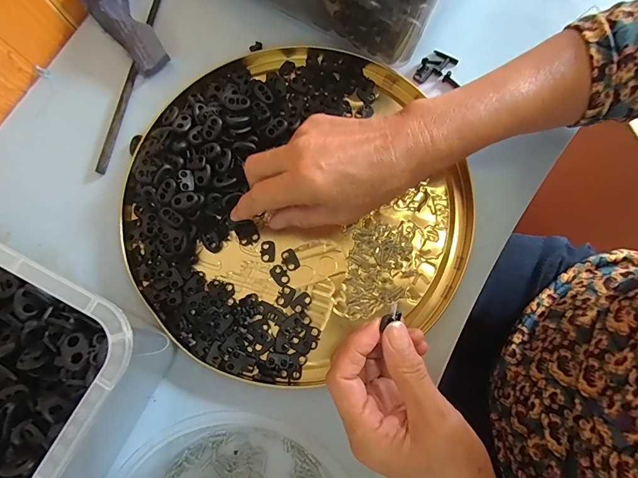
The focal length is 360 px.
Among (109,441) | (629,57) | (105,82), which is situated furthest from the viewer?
(105,82)

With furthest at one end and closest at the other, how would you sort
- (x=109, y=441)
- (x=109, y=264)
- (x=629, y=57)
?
(x=109, y=264) > (x=109, y=441) > (x=629, y=57)

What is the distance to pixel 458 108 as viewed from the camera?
0.25 meters

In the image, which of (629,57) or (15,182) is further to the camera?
(15,182)

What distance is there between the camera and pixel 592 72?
0.24 meters

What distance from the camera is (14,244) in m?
0.33

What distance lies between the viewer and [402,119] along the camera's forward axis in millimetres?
254

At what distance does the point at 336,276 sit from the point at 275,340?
0.07 metres

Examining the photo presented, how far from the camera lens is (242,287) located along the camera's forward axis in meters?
0.31

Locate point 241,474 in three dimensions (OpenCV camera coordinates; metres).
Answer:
(-0.059, 0.181, 0.278)

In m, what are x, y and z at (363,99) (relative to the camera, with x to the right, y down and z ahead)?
(0.042, -0.132, 0.342)

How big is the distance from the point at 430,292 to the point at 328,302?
0.09 meters

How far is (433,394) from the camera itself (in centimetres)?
21.6

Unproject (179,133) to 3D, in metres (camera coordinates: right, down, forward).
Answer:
(-0.119, -0.090, 0.309)

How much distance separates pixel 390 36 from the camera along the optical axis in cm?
34.5

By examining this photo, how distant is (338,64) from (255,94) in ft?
0.29

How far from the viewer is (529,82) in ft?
0.80

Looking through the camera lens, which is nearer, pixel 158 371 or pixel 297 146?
pixel 297 146

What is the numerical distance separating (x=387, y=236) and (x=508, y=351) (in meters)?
0.19

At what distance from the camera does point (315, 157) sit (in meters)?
0.24

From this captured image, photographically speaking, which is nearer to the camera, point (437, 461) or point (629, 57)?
point (437, 461)

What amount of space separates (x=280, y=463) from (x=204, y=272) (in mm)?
164

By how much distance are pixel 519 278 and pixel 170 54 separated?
1.462 feet
